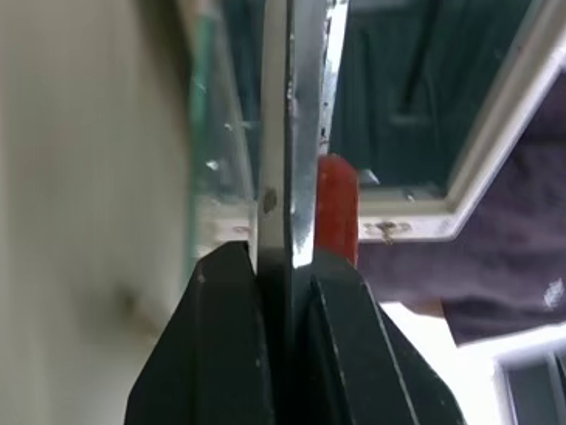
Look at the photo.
Question: Find the distance between the person @ (563, 221) and the camera. (Unit: inches) A rough figure will do.
Answer: About 38 inches.

Question: Find the distance between the surface at (202, 272) and the camera. (Unit: inches) A rough figure will do.
Answer: About 3 inches.

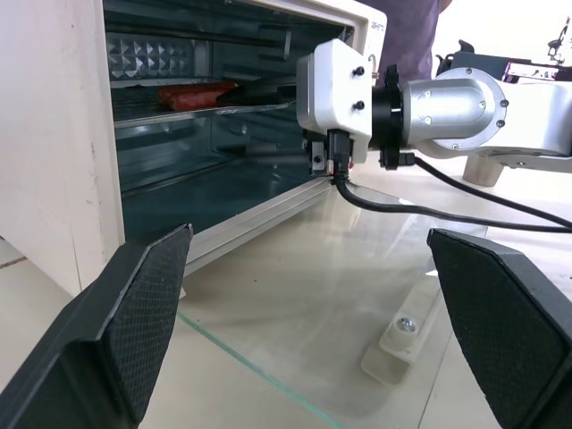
Question: Find the distance between the surface at (293, 263) and the camera. (Unit: inches) A rough figure will do.
Answer: About 12 inches.

Question: Find the distance between the surface at (305, 321) and the camera. (Unit: inches) A rough figure will do.
Answer: About 9 inches.

